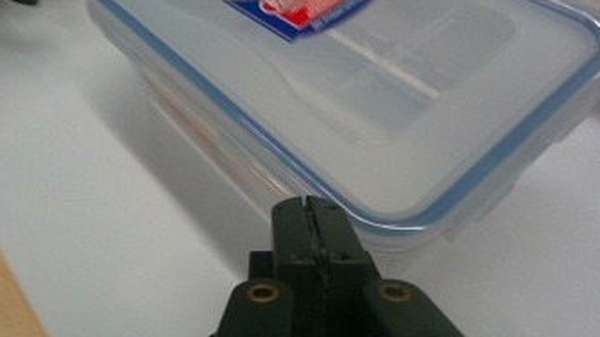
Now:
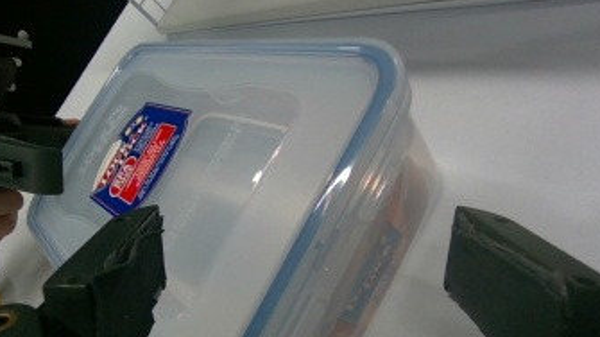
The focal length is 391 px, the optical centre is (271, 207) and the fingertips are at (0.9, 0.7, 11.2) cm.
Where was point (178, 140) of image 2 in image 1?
out of view
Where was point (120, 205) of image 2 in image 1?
[284, 25]
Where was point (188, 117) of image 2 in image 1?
out of view
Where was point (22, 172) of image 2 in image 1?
out of view
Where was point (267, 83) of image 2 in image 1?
out of view
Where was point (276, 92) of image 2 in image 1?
[493, 11]
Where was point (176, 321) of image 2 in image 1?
[355, 147]
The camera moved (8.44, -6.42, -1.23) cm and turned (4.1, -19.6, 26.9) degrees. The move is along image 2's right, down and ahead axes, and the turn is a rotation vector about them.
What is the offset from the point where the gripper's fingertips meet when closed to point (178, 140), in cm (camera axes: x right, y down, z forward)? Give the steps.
Match in image 1: out of view, so can't triangulate
Depth by eye: about 15.3 cm
Right of the camera = (x - centre x) * depth / focal length = (178 - 271) * 15.3 / 391 = -3.6 cm
Down from the camera = (y - centre y) * depth / focal length = (140 - 207) * 15.3 / 391 = -2.6 cm
Offset = (right, down, depth) - fingertips = (-3.6, -2.6, 15.3) - (0.9, 0.7, 11.2) = (-4.5, -3.3, 4.1) cm
If I closed now, would that point be between the fingertips? no
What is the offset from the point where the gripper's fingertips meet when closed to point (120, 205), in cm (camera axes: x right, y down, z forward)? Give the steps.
Match in image 1: (284, 25)
Lens distortion: small
With the camera's turn undone = (284, 25) rotated by (-4.1, 19.6, -26.9) degrees = (336, 35)
Disparity in x = 336 - 120 = 216 px
Pixels from centre = 336 - 271 = 65 px
Depth = (focal length * move right - pixels from centre * move ahead) / disparity = (391 * 8.44 - 65 * (-1.23)) / 216 = (3300.04 - (-79.95)) / 216 = 3379.99 / 216 = 15.6 cm
Right of the camera = (x - centre x) * depth / focal length = (120 - 271) * 15.6 / 391 = -6.0 cm
Down from the camera = (y - centre y) * depth / focal length = (205 - 207) * 15.6 / 391 = -0.1 cm
Offset = (right, down, depth) - fingertips = (-6.0, -0.1, 15.6) - (0.9, 0.7, 11.2) = (-6.9, -0.8, 4.4) cm
If I closed now, would that point be between the fingertips? no
